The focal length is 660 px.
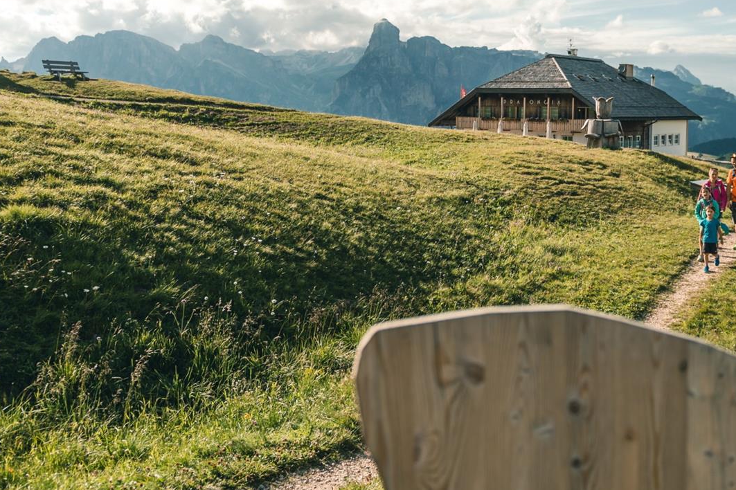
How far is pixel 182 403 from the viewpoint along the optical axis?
8417mm

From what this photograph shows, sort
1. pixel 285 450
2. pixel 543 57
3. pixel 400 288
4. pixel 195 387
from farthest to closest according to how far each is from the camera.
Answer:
1. pixel 543 57
2. pixel 400 288
3. pixel 195 387
4. pixel 285 450

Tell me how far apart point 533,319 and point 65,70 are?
2312 inches

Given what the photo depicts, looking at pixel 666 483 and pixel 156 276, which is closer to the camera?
pixel 666 483

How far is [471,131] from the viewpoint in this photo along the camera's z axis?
39654 mm

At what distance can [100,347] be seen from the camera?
914cm

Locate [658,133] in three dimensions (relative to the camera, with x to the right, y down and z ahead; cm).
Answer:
(2612, -990, 5607)

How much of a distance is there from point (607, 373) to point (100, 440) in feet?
22.1

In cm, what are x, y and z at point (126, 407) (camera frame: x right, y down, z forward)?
(-266, 180, 813)

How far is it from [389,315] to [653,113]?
1998 inches

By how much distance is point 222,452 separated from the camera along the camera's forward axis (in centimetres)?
728

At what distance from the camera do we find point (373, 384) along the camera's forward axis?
190 centimetres

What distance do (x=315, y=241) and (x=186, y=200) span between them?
285 cm

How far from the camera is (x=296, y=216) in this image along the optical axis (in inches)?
595

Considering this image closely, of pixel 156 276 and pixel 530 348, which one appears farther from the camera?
pixel 156 276

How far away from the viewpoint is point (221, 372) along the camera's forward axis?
30.2ft

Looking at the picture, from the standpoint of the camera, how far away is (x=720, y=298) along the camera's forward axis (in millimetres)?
12550

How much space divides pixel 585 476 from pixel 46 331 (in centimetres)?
864

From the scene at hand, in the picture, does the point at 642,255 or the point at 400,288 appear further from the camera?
the point at 642,255

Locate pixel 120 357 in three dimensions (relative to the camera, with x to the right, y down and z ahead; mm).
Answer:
(-3069, 1378, 9073)

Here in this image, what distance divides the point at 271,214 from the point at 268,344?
208 inches

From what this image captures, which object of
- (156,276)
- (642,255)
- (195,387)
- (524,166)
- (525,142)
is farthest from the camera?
(525,142)

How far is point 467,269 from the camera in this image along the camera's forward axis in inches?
574
